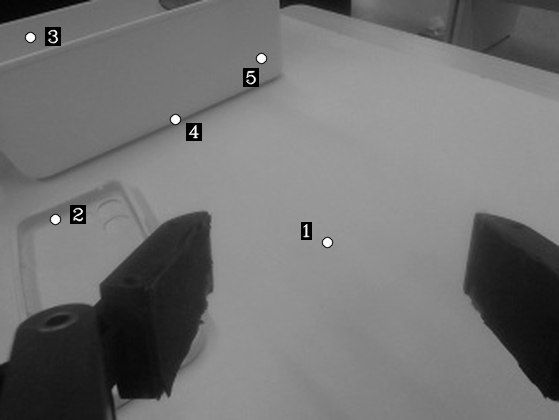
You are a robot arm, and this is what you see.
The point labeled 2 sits 28.7 cm from the camera.
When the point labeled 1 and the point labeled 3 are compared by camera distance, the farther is the point labeled 3.
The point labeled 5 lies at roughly 37.6 cm from the camera.
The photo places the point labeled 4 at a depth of 35.9 cm.
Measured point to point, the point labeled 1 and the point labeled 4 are 20.2 cm apart.
